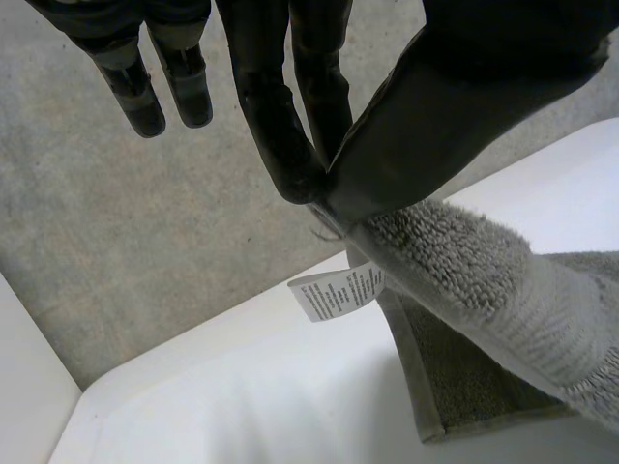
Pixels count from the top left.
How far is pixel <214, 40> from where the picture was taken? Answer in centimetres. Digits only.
61.8
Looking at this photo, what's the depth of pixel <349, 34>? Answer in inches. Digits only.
27.0
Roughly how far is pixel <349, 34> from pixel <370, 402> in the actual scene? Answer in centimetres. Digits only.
62.1
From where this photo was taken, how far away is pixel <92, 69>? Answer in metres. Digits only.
0.573
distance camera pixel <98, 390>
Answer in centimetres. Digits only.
58.9
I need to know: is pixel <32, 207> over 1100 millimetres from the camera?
nope
